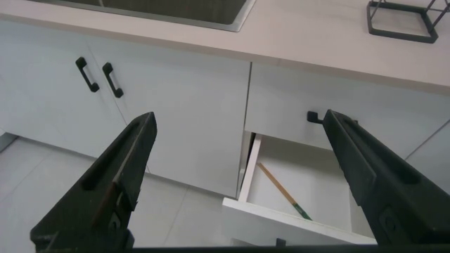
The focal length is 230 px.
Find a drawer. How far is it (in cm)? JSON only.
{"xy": [402, 114], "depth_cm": 40.8}
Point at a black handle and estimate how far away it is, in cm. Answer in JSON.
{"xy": [80, 62], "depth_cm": 53.7}
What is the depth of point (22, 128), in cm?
96.5
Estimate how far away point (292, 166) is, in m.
0.701
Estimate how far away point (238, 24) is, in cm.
46.1
